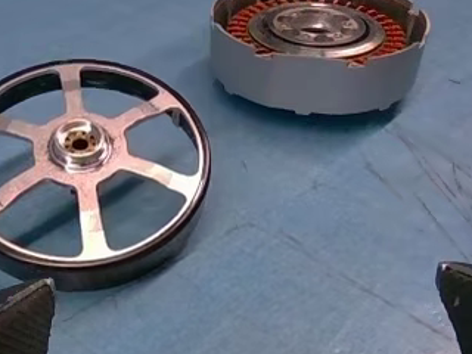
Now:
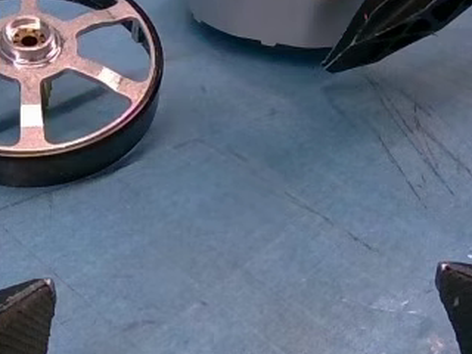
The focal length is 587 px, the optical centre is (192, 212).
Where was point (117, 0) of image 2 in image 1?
[158, 91]
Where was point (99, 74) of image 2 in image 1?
[151, 172]
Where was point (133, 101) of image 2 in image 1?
[187, 197]
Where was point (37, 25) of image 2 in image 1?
[87, 128]
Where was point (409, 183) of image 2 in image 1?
[461, 254]
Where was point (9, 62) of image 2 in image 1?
[62, 168]
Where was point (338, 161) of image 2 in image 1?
[388, 235]
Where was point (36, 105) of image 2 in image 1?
[94, 210]
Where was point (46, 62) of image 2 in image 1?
[99, 165]
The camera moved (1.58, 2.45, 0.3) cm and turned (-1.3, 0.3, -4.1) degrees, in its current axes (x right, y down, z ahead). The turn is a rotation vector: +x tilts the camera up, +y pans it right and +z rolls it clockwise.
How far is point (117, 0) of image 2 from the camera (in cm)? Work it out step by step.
Same point in image 1: (158, 91)
Lens distortion: small
Without the rotation = (158, 91) rotated by (1.3, -0.3, 4.1) degrees = (164, 75)
Shift in y = 75 − 0 = 75 px
Pixels from centre = 75 − 212 = -137 px
Depth = (focal length × move down − pixels from centre × move ahead) / shift = (587 × 2.45 − (-137) × 0.3) / 75 = (1438.15 − (-41.1)) / 75 = 1479.25 / 75 = 19.7 cm
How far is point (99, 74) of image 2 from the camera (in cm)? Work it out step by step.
Same point in image 1: (151, 172)
Lens distortion: small
Without the rotation = (151, 172) rotated by (1.3, -0.3, 4.1) degrees = (151, 156)
Shift in y = 156 − 74 = 82 px
Pixels from centre = 156 − 212 = -56 px
Depth = (focal length × move down − pixels from centre × move ahead) / shift = (587 × 2.45 − (-56) × 0.3) / 82 = (1438.15 − (-16.8)) / 82 = 1454.95 / 82 = 17.7 cm
